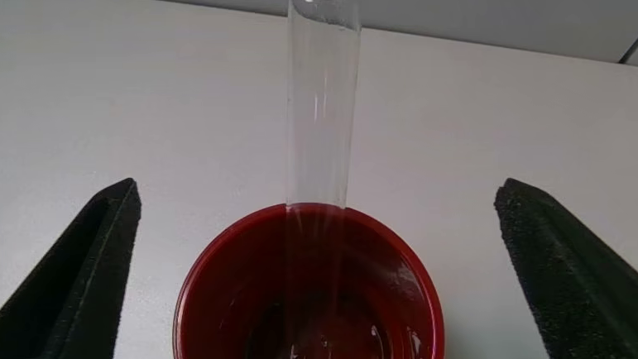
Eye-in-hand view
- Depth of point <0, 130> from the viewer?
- The camera sees point <0, 130> at a depth of 11.7 inches.
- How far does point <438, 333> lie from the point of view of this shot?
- Point <438, 333> sits 6.1 inches from the camera.
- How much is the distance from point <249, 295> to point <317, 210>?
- The 3D distance between point <249, 295> and point <317, 210> comes to 2.5 inches.
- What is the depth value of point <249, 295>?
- The camera is separated from point <249, 295> by 8.5 inches.
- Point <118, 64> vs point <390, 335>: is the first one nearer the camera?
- No
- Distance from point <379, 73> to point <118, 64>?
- Going straight from point <118, 64> to point <379, 73> covers 6.0 inches.
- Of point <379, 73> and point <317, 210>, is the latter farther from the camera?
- No
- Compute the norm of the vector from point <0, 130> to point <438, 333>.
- Measured point to point, point <0, 130> and point <438, 333> are 10.7 inches apart.
